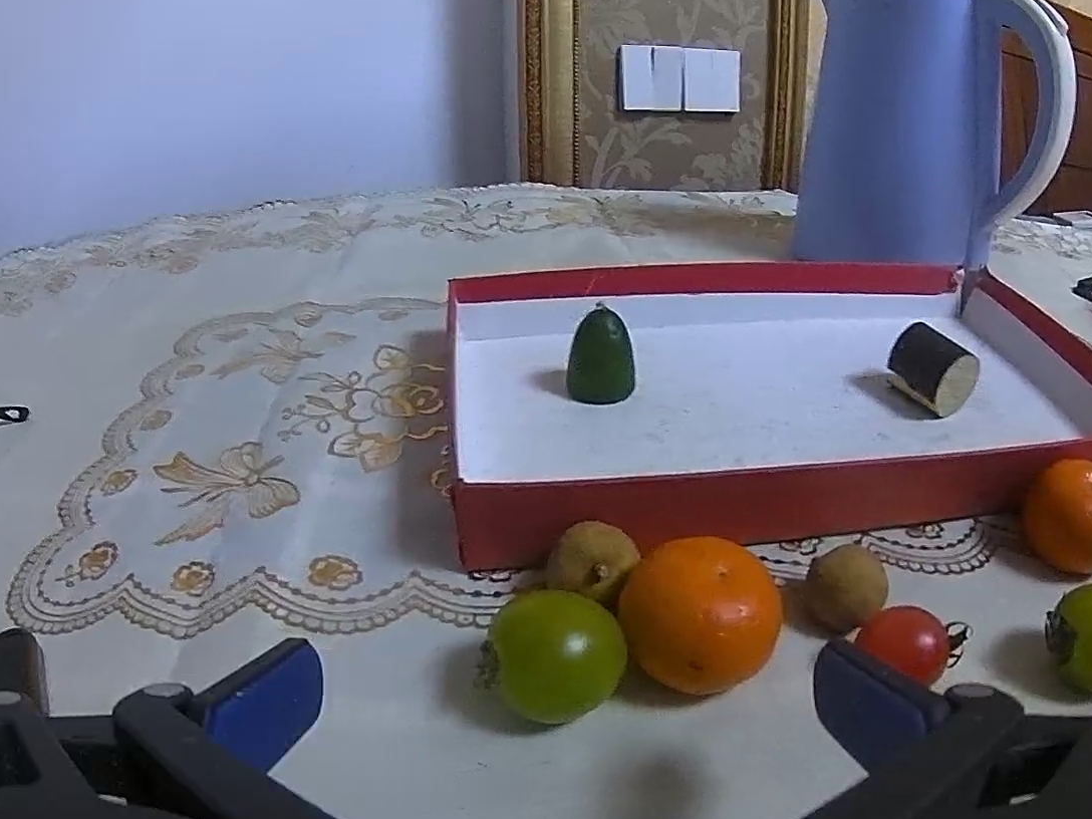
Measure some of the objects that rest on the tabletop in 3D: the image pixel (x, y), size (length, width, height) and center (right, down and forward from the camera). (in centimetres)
1. green tomato: [554, 656], [3.1, 2.4, 2.9], [0.2, 6.6, 18.0] cm

